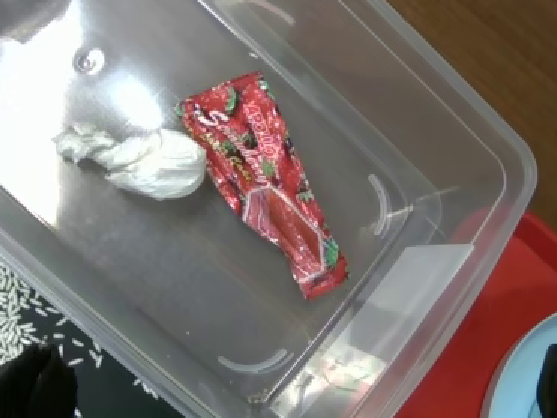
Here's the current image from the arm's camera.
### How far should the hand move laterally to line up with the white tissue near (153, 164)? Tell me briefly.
I'd say 3.1 in left.

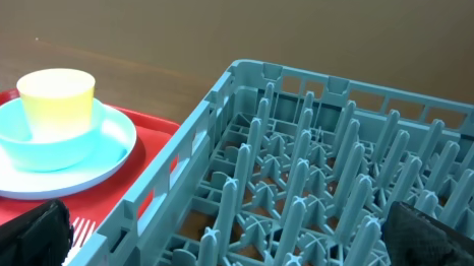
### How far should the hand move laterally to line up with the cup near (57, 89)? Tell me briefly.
I'd say 7.5 in left.

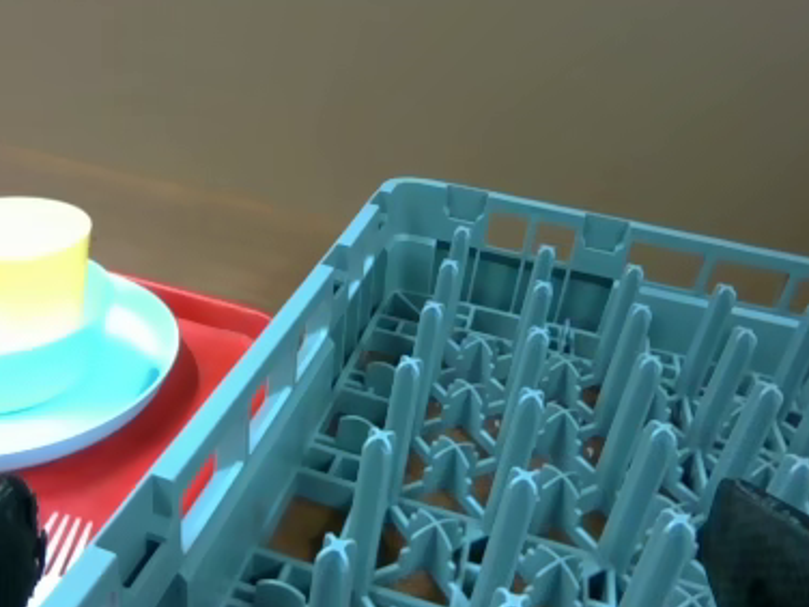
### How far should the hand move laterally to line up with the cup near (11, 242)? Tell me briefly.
I'd say 7.5 in left.

